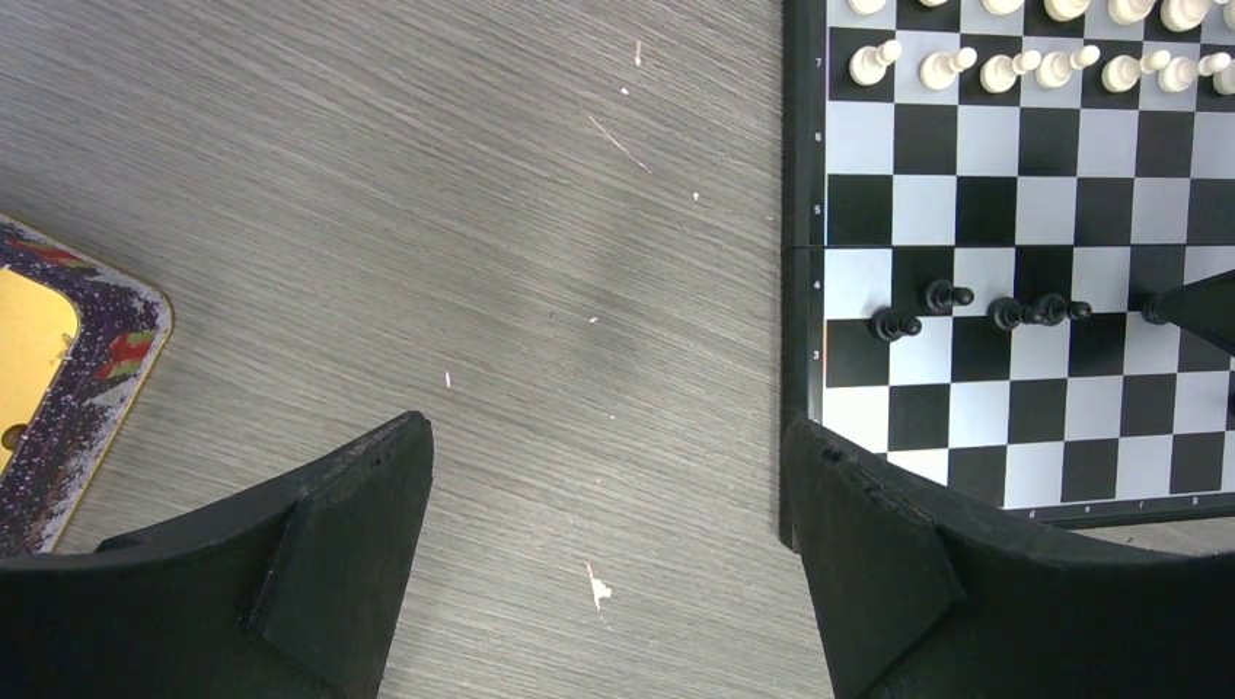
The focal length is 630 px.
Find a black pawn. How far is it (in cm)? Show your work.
Location: (893, 324)
Endpoints: (870, 318), (916, 334)
Size in the image = √((916 - 870)² + (334 - 318)²) = 49 px
Physical size ≈ 2.2 cm
Distance from the camera = focal length × physical size / size in the image = 630 × 2.2 / 49 = 28.3 cm
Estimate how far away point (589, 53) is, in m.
0.27
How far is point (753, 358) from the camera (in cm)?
29.7
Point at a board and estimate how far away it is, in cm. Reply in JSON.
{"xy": [1027, 192], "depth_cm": 29.2}
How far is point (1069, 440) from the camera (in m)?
0.31
